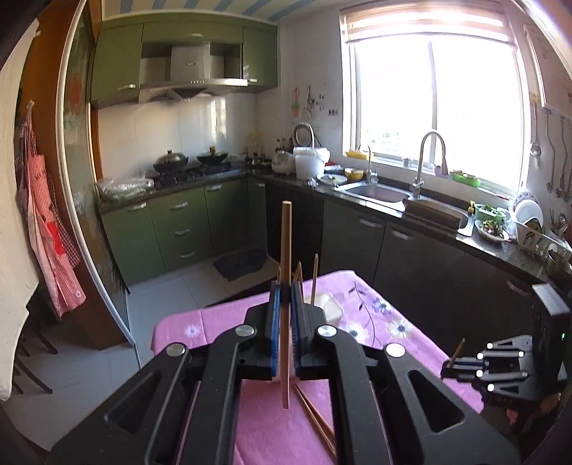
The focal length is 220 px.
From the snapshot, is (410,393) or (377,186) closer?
(410,393)

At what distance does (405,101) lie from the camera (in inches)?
46.93

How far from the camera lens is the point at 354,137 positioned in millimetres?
1644

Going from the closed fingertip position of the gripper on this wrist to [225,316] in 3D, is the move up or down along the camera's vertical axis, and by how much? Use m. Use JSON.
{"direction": "down", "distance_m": 0.171}

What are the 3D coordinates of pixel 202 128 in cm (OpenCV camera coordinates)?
(-83.0, -107.9, 194.4)

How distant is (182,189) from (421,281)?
66.47 inches

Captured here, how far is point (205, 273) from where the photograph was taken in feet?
6.163

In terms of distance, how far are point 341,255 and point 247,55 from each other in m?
1.953

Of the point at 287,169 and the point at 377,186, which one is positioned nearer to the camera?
the point at 377,186

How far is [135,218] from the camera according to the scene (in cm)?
139.0

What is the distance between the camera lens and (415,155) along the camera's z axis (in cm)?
129.6

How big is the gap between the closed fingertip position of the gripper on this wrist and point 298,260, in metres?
1.513

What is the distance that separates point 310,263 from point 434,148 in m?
1.204

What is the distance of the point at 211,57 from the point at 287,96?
96.8 centimetres

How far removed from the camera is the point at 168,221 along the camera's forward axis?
1.576 meters

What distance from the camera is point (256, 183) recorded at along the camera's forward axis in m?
1.770

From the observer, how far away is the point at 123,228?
4.413 ft

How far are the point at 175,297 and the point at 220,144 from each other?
1587 millimetres

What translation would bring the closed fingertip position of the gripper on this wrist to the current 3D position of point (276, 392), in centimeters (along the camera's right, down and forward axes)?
(-1.3, 25.8, 20.1)

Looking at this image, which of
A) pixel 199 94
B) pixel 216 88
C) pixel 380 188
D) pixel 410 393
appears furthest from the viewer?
pixel 199 94

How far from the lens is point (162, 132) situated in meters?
1.701

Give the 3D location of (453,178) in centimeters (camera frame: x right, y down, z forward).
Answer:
(106.3, -35.0, 103.8)

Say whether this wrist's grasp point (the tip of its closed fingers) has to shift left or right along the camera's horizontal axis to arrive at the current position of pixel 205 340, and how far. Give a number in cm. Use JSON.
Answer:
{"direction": "left", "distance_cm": 17.8}

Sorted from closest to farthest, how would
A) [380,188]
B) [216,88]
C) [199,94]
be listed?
1. [380,188]
2. [216,88]
3. [199,94]

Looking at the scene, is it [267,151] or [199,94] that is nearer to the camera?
[199,94]

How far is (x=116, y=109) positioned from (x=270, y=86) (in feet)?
5.003

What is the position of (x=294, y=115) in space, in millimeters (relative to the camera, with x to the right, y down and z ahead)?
(104, -1162, 1927)
